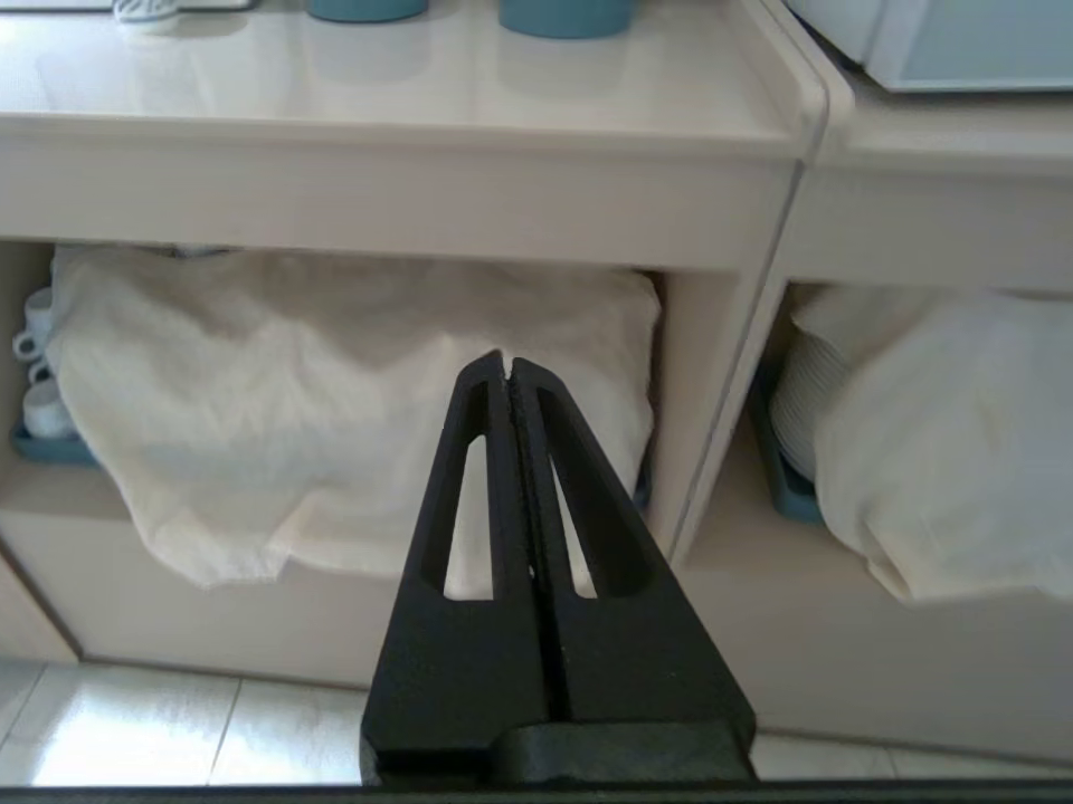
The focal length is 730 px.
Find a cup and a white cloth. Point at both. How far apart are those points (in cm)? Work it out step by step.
Cup: at (48, 422), depth ≈ 90.9 cm
White cloth: at (257, 366), depth ≈ 82.1 cm
Difference across the image ≈ 29.6 cm
Depth difference = 90.9 − 82.1 = 8.8 cm
Total distance = √(difference across the image² + depth difference²) = √(29.6² + 8.8²) = 30.9 cm
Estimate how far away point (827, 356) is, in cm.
78.6
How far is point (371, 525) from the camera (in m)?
0.844
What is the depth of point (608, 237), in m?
0.537
